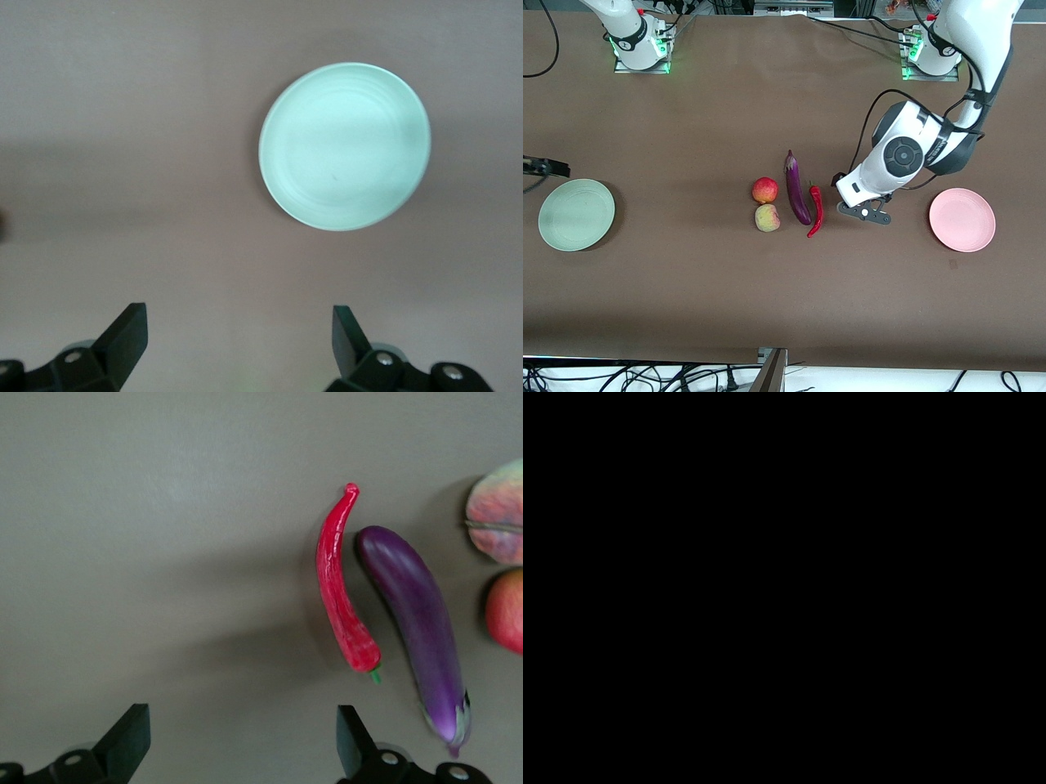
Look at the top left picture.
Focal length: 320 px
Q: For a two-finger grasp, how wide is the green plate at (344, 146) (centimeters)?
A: 22.8
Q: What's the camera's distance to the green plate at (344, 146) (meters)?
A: 0.437
